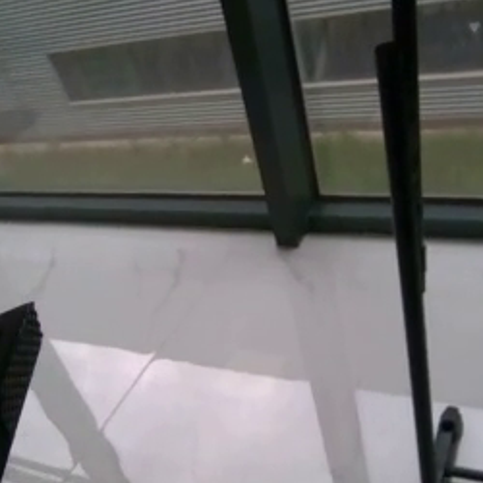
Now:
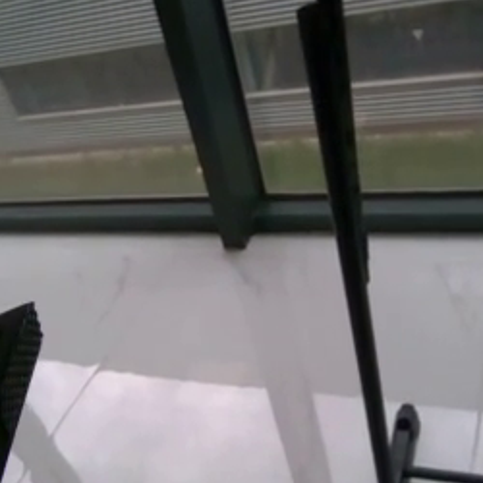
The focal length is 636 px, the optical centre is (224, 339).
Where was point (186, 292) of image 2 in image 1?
[236, 285]
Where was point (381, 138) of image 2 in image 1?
[431, 133]
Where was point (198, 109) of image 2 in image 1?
[258, 106]
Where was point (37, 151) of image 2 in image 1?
[95, 140]
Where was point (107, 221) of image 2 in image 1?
[160, 210]
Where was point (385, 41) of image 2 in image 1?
[440, 34]
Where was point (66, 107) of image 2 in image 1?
[124, 98]
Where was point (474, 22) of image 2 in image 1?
out of view
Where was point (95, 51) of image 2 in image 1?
[154, 44]
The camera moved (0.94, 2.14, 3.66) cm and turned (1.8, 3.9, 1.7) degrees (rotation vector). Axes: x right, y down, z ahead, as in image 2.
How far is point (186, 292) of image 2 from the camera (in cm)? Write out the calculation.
Same point in image 1: (236, 285)
Lens distortion: small
With the camera's turn undone = (236, 285) rotated by (-1.8, -3.9, -1.7) degrees = (191, 305)
Disparity in y = 305 - 292 = 13 px
Pixels from centre = 305 - 339 = -34 px
Depth = (focal length · move down - pixels from centre · move ahead) / disparity = (636 · 2.14 - (-34) · 3.66) / 13 = (1361.04 - (-124.44)) / 13 = 1485.48 / 13 = 114.3 cm
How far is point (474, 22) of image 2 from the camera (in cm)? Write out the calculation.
Same point in image 1: out of view, so can't triangulate
Estimated depth ≈ 104.1 cm
